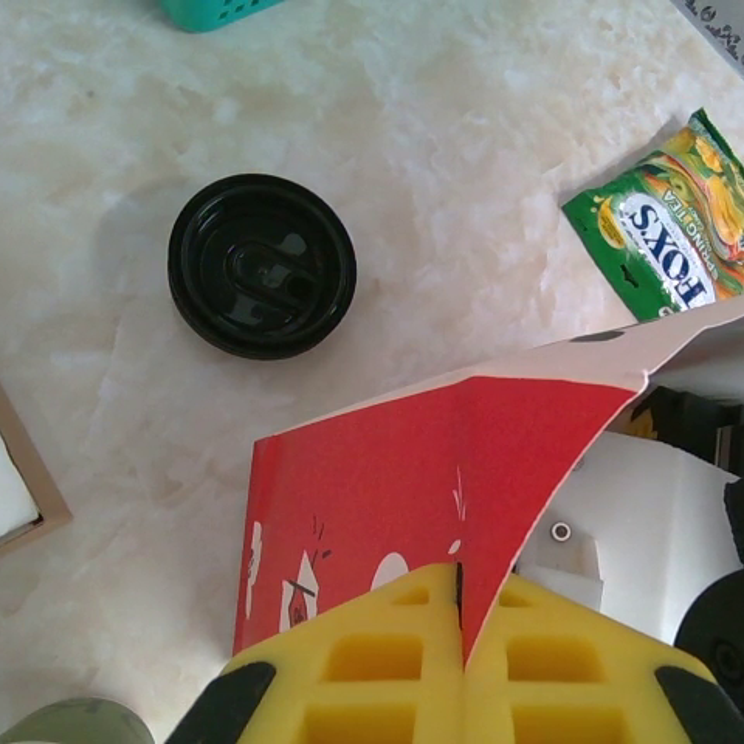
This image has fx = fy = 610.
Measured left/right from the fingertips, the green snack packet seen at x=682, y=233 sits fifteen centimetres to the right.
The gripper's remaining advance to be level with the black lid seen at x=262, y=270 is twenty-four centimetres.
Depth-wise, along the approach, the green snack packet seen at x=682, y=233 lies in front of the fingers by thirty-five centimetres.
